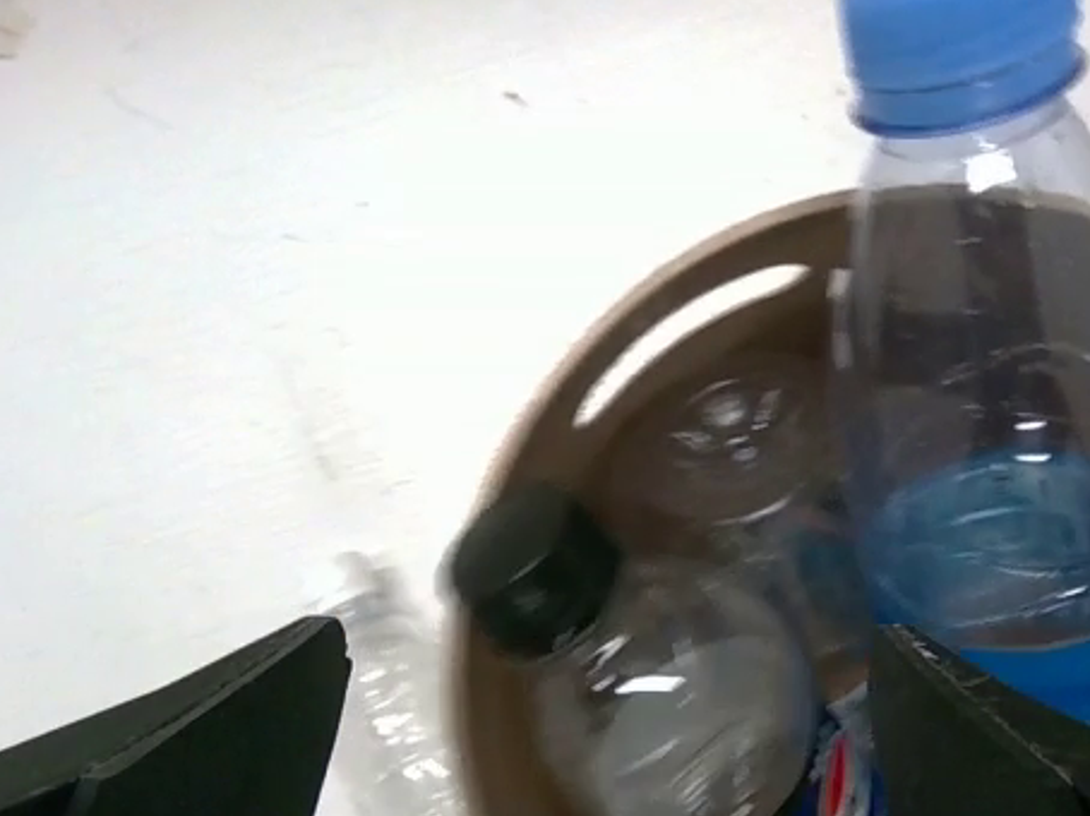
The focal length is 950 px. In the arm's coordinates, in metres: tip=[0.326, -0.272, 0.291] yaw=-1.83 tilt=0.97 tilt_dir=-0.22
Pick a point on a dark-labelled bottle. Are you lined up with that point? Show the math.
Dark-labelled bottle: at (702, 721)
Spot straight below the gripper: (616, 638)
Gap right in the picture ≈ 0.016 m
Gap up in the picture ≈ -0.016 m
Picture right, in the arm's axes = (cos(yaw), sin(yaw)) = (cos(-1.83), sin(-1.83)) = (-0.256, -0.967)
Picture up, in the arm's axes = (-sin(yaw), cos(yaw)) = (0.967, -0.256)
Move = gap right * picture right + gap up * picture up = 0.016 * (-0.256, -0.967) + (-0.016) * (0.967, -0.256) = (-0.020, -0.011) m
Goal = tip + move = (0.326, -0.272) + (-0.020, -0.011) = (0.306, -0.283) m
Length of the move = sqrt((-0.020)^2 + (-0.011)^2) = 0.023 m
Lined up (within 0.02 m)? 0.023 >= 0.02, so no
